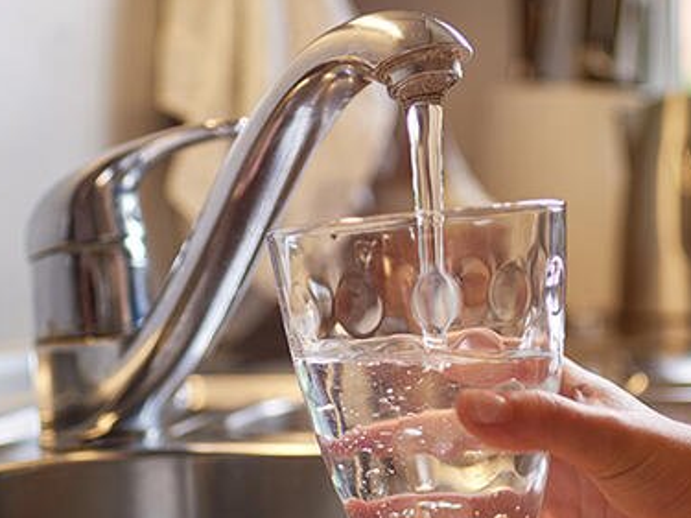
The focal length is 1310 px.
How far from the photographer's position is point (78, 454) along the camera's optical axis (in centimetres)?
61

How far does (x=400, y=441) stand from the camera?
38cm

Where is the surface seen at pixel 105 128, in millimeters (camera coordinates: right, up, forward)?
(-173, 95, 961)

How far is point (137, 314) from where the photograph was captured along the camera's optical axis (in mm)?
645

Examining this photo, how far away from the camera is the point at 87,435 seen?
2.09ft

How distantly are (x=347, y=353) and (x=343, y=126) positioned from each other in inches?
27.3

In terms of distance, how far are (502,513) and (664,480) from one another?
5 centimetres

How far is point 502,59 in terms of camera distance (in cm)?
161

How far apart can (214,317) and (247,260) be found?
0.04m

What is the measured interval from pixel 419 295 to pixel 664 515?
4.2 inches

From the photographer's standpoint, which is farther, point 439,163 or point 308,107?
point 308,107

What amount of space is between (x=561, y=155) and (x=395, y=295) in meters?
1.16

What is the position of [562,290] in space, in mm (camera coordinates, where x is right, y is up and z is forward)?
(67, -10, 402)

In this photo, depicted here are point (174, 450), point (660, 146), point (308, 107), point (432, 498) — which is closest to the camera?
point (432, 498)

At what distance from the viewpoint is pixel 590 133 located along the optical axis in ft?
5.04

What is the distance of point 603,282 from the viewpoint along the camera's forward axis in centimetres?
148

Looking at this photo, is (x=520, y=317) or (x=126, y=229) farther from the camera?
(x=126, y=229)

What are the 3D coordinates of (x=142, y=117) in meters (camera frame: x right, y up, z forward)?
(-0.16, 0.11, 1.03)

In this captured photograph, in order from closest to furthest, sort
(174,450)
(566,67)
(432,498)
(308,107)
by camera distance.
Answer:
1. (432,498)
2. (308,107)
3. (174,450)
4. (566,67)

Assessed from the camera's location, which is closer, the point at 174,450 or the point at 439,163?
the point at 439,163

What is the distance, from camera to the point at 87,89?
931mm

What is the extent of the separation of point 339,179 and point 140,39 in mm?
195

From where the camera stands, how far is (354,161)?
109 cm
